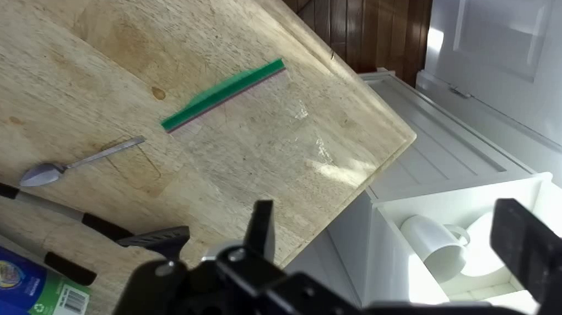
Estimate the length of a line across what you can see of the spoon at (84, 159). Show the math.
Physical size ≈ 15.1 cm
Edges: (20, 181), (144, 140)
Apparent size = √((144 − 20)² + (181 − 140)²) = 131 px
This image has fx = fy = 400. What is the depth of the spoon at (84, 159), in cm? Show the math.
Distance = focal length × physical size / apparent size = 400 × 15.1 / 131 = 46.1 cm
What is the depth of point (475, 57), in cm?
117.5
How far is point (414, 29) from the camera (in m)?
1.496
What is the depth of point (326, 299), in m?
0.089
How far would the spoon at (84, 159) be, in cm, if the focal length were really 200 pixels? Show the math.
Distance = focal length × physical size / apparent size = 200 × 15.1 / 131 = 23.1 cm
